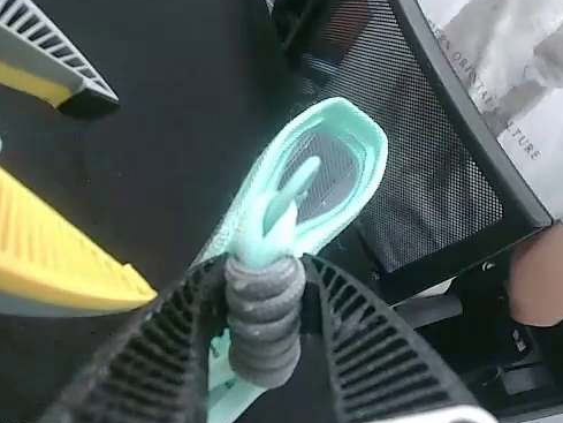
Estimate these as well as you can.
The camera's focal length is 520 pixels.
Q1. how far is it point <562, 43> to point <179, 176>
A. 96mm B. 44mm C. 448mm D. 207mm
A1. C

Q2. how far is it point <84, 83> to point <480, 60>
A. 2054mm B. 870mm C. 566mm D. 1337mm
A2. C

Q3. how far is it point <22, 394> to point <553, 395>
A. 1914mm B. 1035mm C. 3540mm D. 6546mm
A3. A

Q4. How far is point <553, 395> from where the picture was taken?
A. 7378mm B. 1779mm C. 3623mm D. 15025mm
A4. B

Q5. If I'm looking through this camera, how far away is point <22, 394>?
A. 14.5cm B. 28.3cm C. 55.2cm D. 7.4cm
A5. B

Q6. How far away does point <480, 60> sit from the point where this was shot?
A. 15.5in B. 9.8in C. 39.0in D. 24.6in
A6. D

